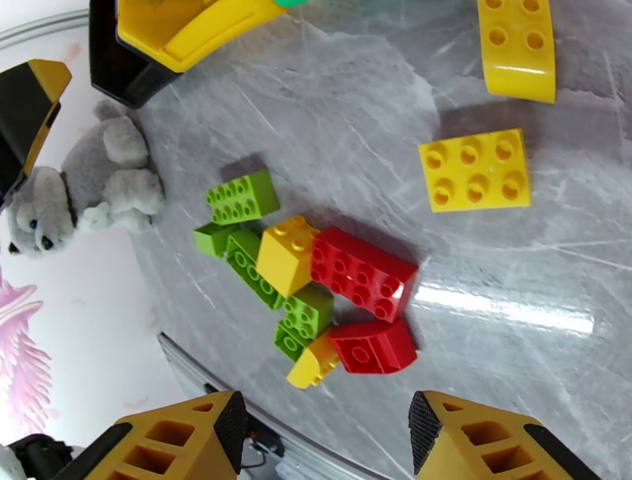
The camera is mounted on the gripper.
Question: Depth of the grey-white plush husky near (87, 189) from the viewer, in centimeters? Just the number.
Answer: 30.2

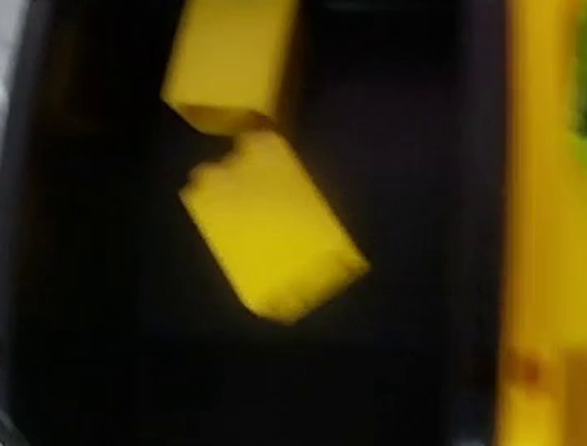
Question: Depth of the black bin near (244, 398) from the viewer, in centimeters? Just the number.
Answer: 21.6

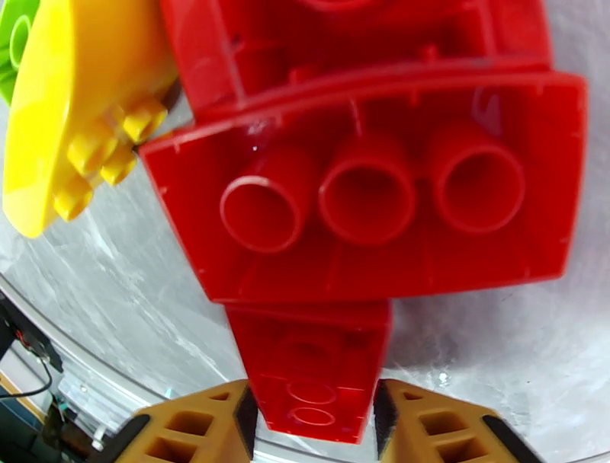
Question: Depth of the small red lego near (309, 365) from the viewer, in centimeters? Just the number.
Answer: 6.8

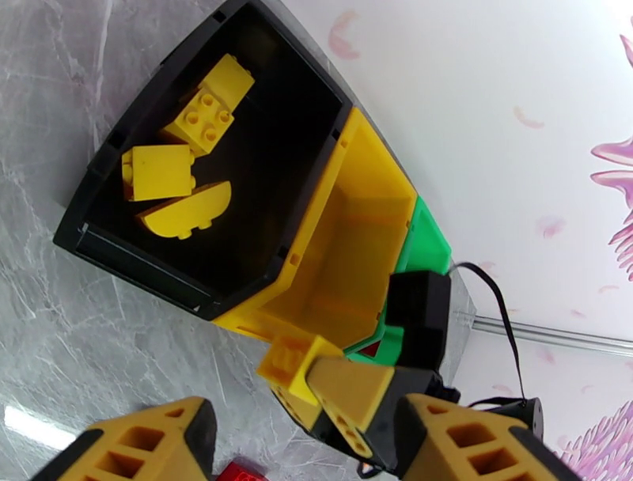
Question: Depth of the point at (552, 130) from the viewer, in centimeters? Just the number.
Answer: 24.9

